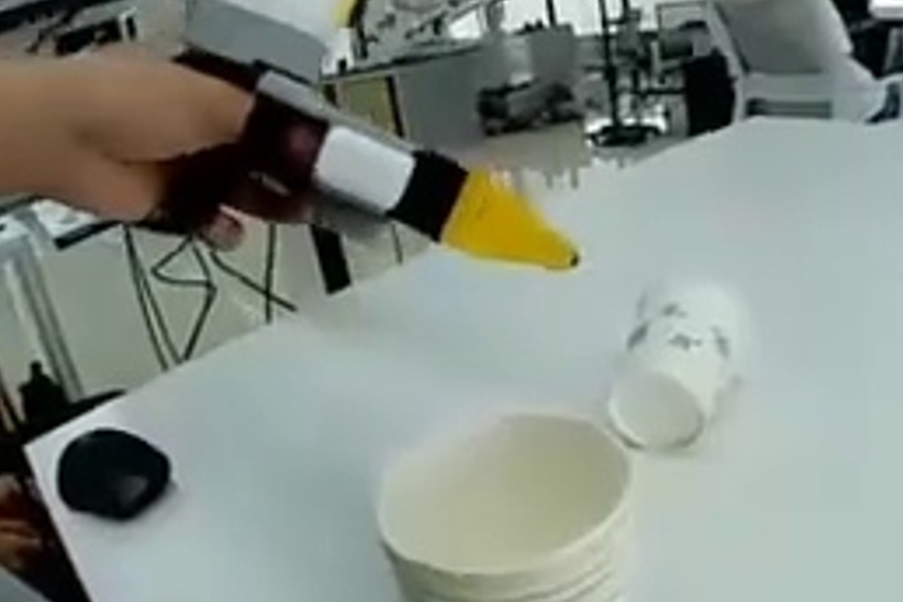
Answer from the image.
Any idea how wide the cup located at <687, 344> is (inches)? about 2.2in
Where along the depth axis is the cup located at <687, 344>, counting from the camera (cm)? about 38.3cm
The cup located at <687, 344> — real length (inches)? about 3.8in
